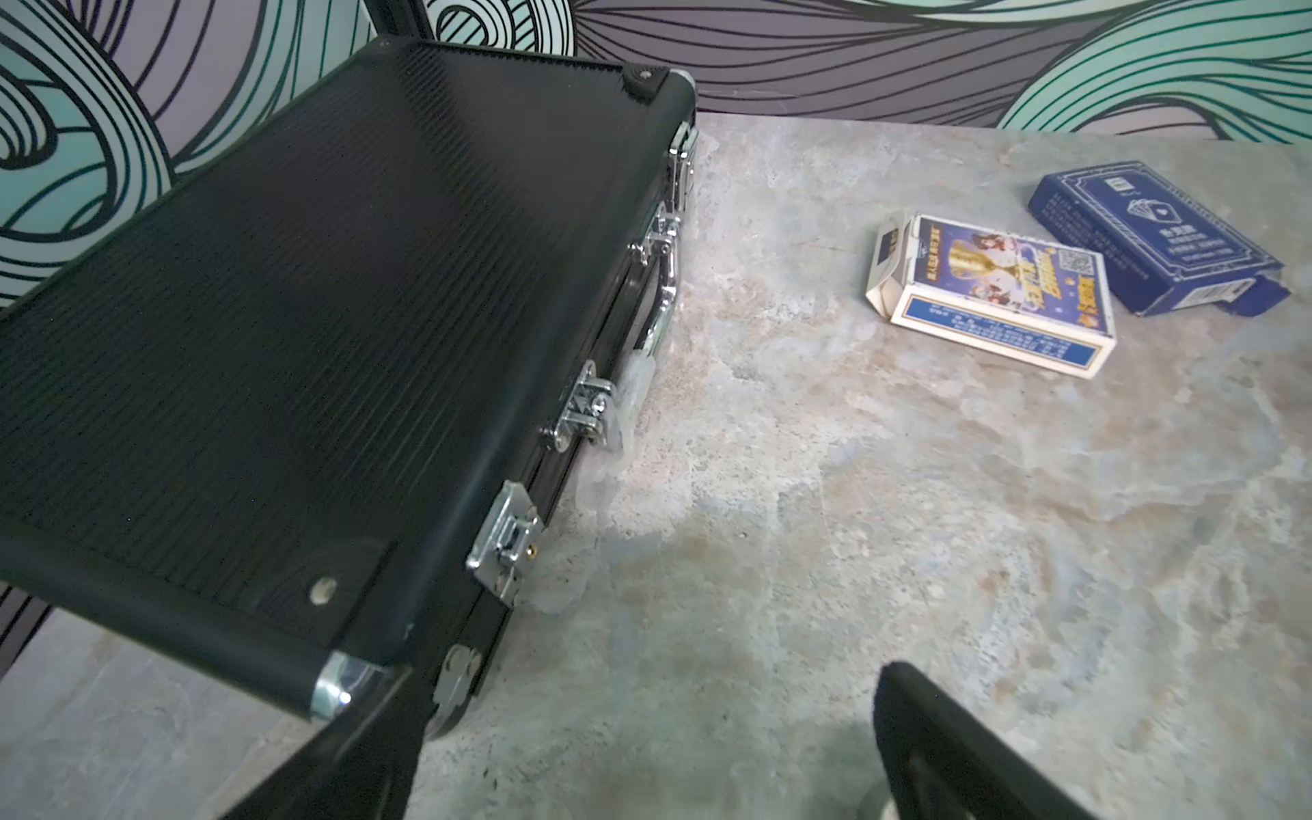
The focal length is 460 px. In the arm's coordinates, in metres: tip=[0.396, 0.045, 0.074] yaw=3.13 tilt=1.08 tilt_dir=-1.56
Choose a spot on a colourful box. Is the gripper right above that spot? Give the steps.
Colourful box: pixel (1008, 294)
Where the gripper would land: (657, 711)
Error right in the image ~ 0.172 m
Error up in the image ~ 0.159 m
Image right, in the arm's axes = (cos(yaw), sin(yaw)) = (cos(3.13), sin(3.13)) = (-1.000, 0.012)
Image up, in the arm's axes = (-sin(yaw), cos(yaw)) = (-0.012, -1.000)
Move = error right * image right + error up * image up = 0.172 * (-1.000, 0.012) + 0.159 * (-0.012, -1.000) = (-0.174, -0.157) m
New position = tip + move = (0.396, 0.045) + (-0.174, -0.157) = (0.222, -0.112) m
Distance to move = sqrt((-0.174)**2 + (-0.157)**2) = 0.234 m
Lined up (within 0.02 m)? 0.234 >= 0.02, so no
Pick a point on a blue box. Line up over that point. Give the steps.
Blue box: pixel (1177, 257)
Where the gripper would land: (657, 711)
Error right in the image ~ 0.259 m
Error up in the image ~ 0.177 m
Image right, in the arm's axes = (cos(yaw), sin(yaw)) = (cos(3.13), sin(3.13)) = (-1.000, 0.012)
Image up, in the arm's axes = (-sin(yaw), cos(yaw)) = (-0.012, -1.000)
Move = error right * image right + error up * image up = 0.259 * (-1.000, 0.012) + 0.177 * (-0.012, -1.000) = (-0.261, -0.174) m
New position = tip + move = (0.396, 0.045) + (-0.261, -0.174) = (0.135, -0.129) m
Distance to move = sqrt((-0.261)**2 + (-0.174)**2) = 0.314 m
Lined up to begin with (within 0.02 m)? 0.314 >= 0.02, so no
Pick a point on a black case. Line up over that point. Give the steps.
Black case: pixel (289, 377)
Where the gripper would land: (657, 711)
Error right in the image ~ -0.119 m
Error up in the image ~ 0.085 m
Image right, in the arm's axes = (cos(yaw), sin(yaw)) = (cos(3.13), sin(3.13)) = (-1.000, 0.012)
Image up, in the arm's axes = (-sin(yaw), cos(yaw)) = (-0.012, -1.000)
Move = error right * image right + error up * image up = -0.119 * (-1.000, 0.012) + 0.085 * (-0.012, -1.000) = (0.118, -0.086) m
New position = tip + move = (0.396, 0.045) + (0.118, -0.086) = (0.514, -0.041) m
Distance to move = sqrt(0.118**2 + (-0.086)**2) = 0.146 m
Lined up to begin with (within 0.02 m)? 0.146 >= 0.02, so no
